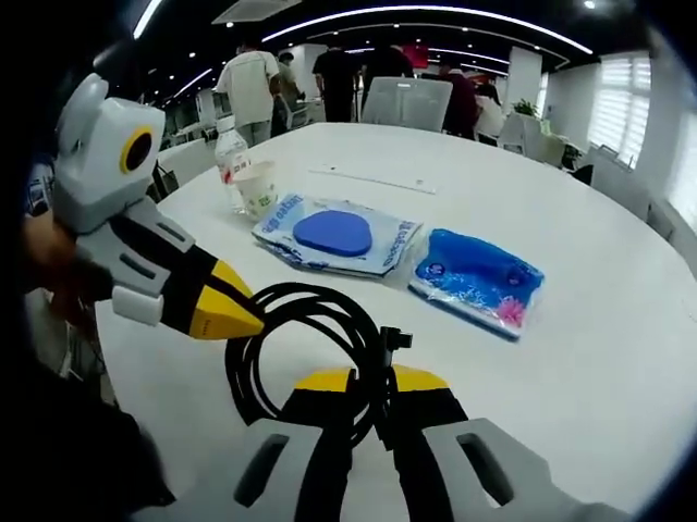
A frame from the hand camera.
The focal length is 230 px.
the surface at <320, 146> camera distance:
66.9 cm.
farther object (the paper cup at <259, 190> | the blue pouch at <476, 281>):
The paper cup.
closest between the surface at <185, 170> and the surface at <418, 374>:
The surface at <418, 374>.
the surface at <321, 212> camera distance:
33.1 cm.
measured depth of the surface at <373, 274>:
25.8 cm.
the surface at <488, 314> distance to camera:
21.0 cm.
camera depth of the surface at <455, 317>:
22.4 cm.
